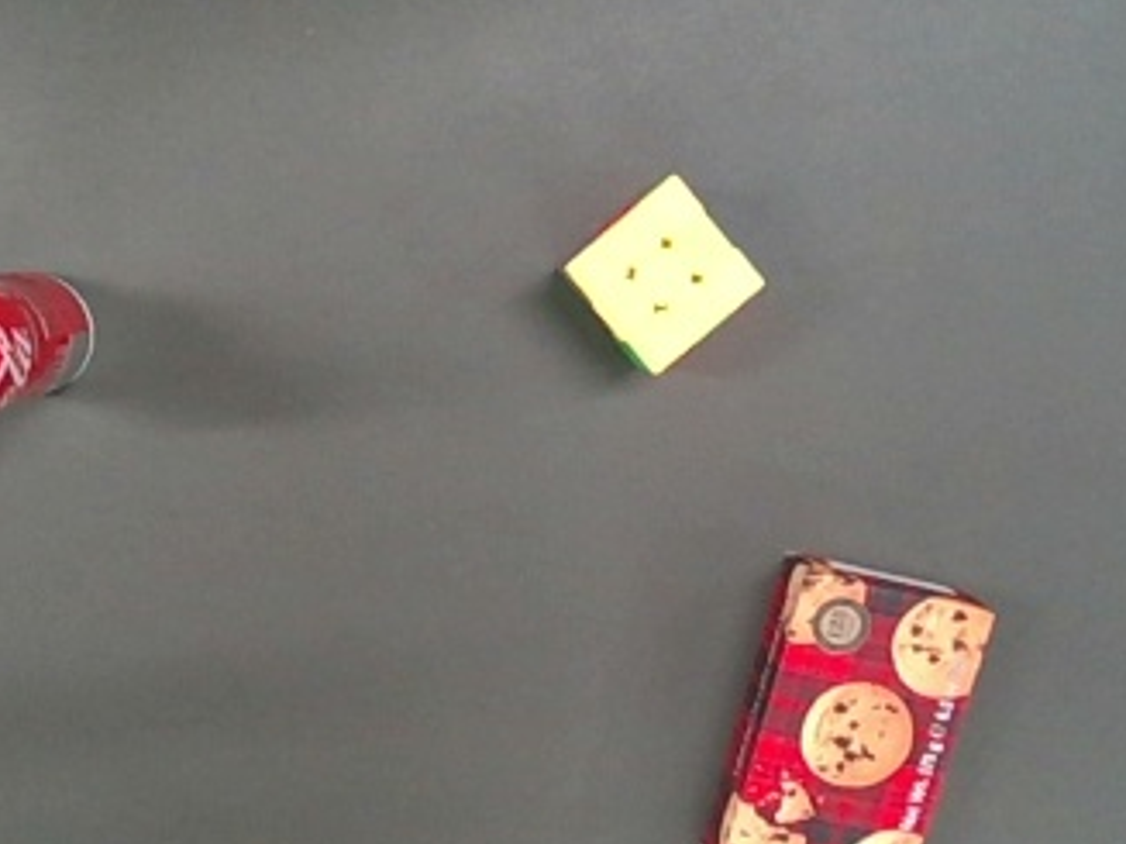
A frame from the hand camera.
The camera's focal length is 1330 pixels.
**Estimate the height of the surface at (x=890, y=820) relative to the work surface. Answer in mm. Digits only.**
39

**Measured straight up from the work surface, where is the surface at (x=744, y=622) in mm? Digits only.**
0

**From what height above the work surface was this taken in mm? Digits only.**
580

